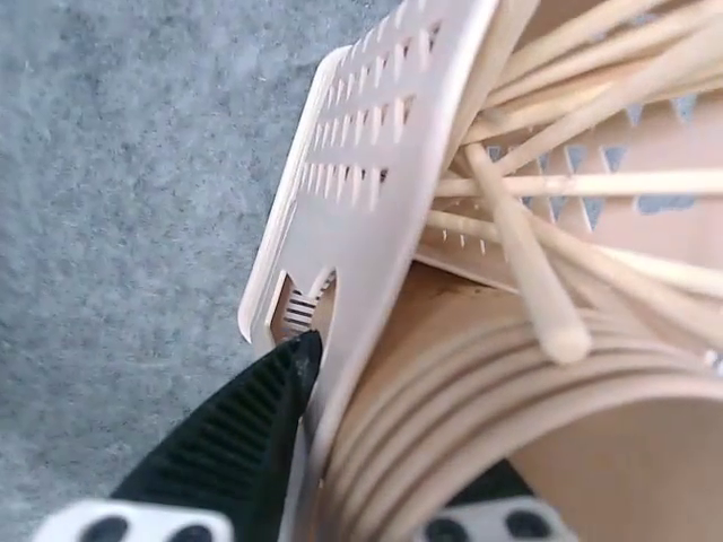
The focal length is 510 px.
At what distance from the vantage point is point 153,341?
25.6 centimetres

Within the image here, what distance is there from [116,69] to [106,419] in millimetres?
173

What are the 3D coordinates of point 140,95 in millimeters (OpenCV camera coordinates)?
(-96, -73, 211)

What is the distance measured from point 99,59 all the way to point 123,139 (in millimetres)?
32

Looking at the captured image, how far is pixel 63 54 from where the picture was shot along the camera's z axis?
198mm

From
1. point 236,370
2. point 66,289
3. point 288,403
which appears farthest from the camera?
point 236,370

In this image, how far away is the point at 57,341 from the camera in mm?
243

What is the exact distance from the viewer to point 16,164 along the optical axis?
209mm

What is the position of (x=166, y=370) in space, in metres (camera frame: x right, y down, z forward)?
(-0.106, 0.051, 0.264)

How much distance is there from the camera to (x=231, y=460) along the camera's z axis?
0.09m

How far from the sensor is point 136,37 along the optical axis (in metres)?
0.20

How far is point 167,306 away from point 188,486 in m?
0.18

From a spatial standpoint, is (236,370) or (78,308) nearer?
(78,308)

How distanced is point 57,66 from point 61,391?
153 mm

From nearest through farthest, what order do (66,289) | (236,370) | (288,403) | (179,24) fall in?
(288,403)
(179,24)
(66,289)
(236,370)

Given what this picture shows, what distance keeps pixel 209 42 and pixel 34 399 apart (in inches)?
7.48

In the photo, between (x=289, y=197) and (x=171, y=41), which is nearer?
(x=171, y=41)

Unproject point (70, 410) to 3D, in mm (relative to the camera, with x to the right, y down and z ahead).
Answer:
(-153, 70, 258)

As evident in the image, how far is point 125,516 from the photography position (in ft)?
0.24

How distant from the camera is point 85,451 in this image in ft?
0.89

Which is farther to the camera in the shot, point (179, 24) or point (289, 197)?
point (289, 197)

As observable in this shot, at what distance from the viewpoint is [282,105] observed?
227 millimetres

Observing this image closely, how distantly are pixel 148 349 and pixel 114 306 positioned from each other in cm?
2.8
